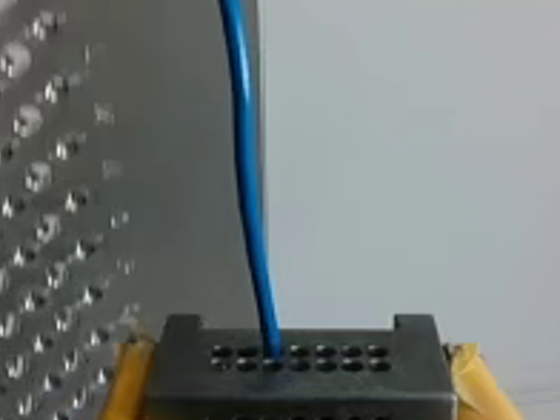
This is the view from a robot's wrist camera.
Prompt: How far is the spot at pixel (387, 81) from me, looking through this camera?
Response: around 1.044 m

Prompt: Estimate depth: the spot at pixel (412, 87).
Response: around 1.055 m

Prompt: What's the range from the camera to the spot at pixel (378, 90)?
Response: around 1.048 m

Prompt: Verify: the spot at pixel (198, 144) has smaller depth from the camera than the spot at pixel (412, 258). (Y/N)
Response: Y

